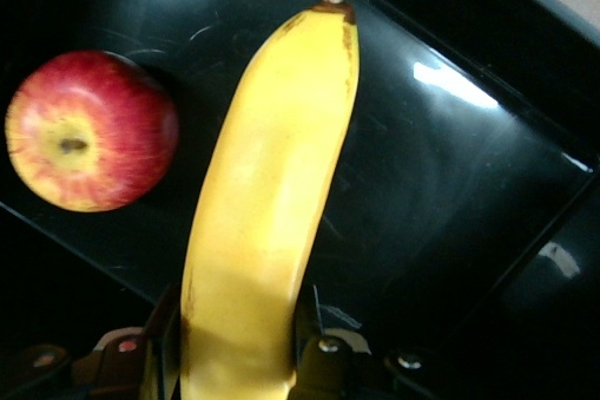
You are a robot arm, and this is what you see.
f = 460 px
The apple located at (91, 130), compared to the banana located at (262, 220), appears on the left side in the image.
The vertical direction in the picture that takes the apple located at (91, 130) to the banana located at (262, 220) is down.
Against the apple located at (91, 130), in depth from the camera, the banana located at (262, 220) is closer.
